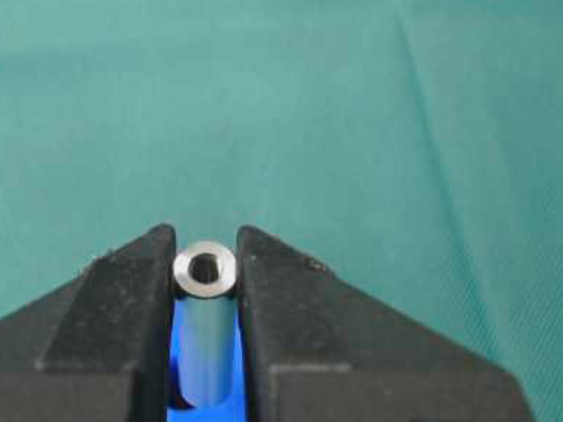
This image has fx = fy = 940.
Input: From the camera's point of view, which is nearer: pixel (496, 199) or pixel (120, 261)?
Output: pixel (120, 261)
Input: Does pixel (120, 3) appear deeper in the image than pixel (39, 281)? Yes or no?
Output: Yes
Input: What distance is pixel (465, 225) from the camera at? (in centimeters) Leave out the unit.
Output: 28.3
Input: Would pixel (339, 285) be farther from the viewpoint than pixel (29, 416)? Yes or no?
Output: Yes
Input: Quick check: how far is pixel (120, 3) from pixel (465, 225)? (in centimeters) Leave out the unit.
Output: 13.5
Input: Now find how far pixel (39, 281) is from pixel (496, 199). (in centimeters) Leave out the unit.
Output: 13.8
